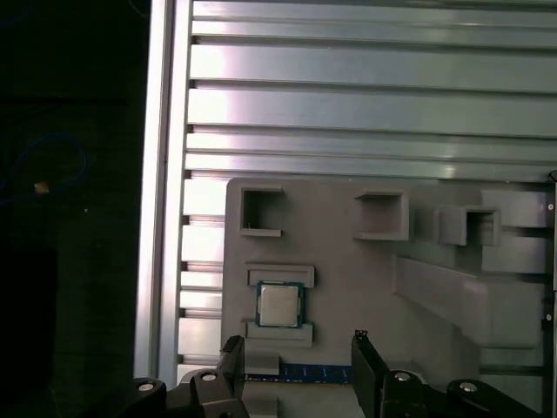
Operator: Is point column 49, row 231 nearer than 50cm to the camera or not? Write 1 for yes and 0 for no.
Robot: 0
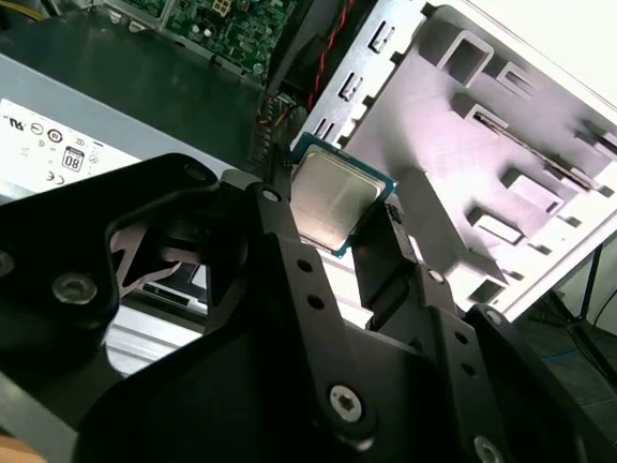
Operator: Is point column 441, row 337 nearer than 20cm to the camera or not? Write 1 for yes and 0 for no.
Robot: 1
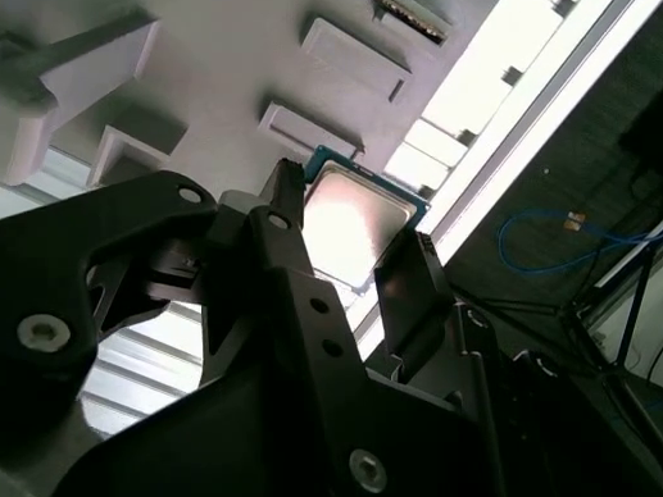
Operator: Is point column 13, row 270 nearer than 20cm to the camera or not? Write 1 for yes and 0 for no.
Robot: 1
